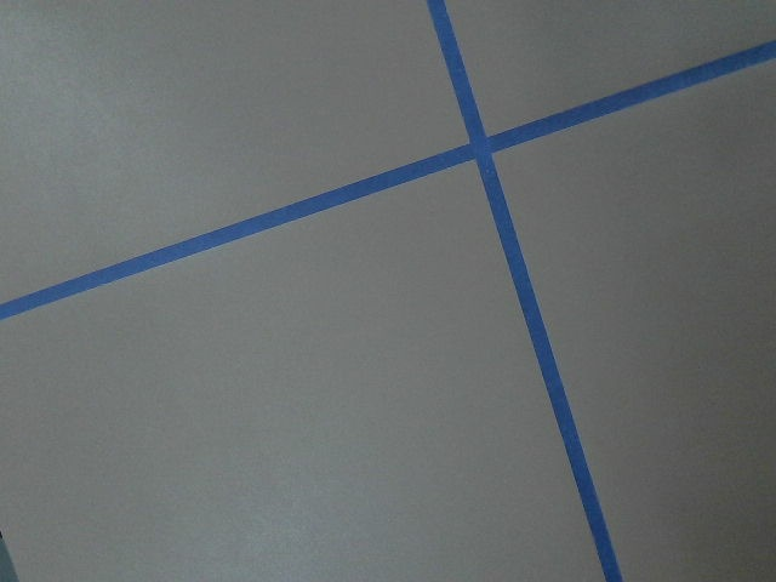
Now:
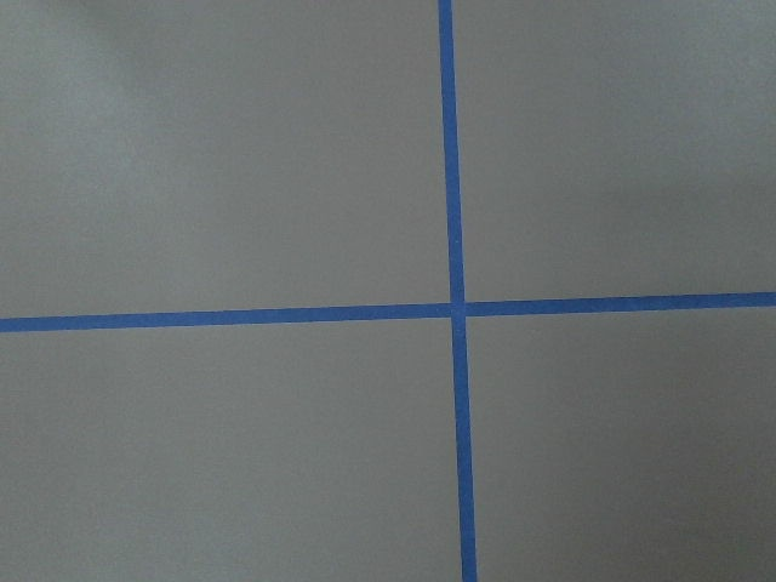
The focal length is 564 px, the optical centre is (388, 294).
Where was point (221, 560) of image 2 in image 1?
[308, 477]
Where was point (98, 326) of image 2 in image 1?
[105, 281]
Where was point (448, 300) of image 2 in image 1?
[466, 140]
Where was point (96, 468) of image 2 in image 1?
[154, 423]
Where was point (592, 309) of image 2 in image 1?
[632, 102]
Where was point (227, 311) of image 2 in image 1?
[232, 225]
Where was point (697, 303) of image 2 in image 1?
[753, 59]
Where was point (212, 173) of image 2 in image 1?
[166, 78]
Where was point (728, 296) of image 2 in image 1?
out of view
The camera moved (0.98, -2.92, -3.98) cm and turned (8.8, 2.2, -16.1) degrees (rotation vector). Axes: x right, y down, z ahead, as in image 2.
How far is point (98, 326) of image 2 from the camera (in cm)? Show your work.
Same point in image 1: (105, 281)
Lens distortion: small
With the camera's turn undone = (105, 281) rotated by (-8.8, -2.2, 16.1) degrees = (81, 285)
Shift in y = 285 - 326 = -41 px
Pixels from centre = 285 - 294 = -9 px
Depth = (focal length * move down - pixels from centre * move ahead) / shift = (564 * (-2.92) - (-9) * (-3.98)) / (-41) = (-1646.88 - 35.82) / (-41) = -1682.7 / (-41) = 41.0 cm
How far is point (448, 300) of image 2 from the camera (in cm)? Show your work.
Same point in image 1: (466, 140)
Lens distortion: small
With the camera's turn undone = (466, 140) rotated by (-8.8, -2.2, 16.1) degrees = (469, 253)
Shift in y = 253 - 300 = -47 px
Pixels from centre = 253 - 294 = -41 px
Depth = (focal length * move down - pixels from centre * move ahead) / shift = (564 * (-2.92) - (-41) * (-3.98)) / (-47) = (-1646.88 - 163.18) / (-47) = -1810.06 / (-47) = 38.5 cm
